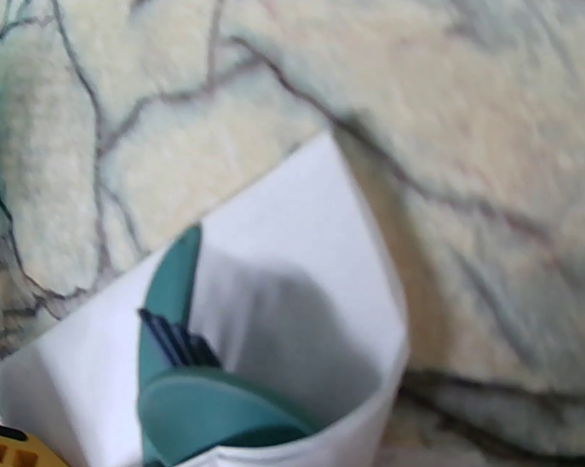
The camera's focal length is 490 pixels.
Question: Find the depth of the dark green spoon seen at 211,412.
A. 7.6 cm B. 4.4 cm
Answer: A. 7.6 cm

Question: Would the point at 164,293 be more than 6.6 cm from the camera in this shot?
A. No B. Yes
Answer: B. Yes

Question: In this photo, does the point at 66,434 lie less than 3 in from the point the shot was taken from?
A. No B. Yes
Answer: A. No

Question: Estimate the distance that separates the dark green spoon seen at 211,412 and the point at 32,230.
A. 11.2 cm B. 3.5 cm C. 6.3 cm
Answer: A. 11.2 cm

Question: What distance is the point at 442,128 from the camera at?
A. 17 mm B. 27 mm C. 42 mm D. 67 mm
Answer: D. 67 mm

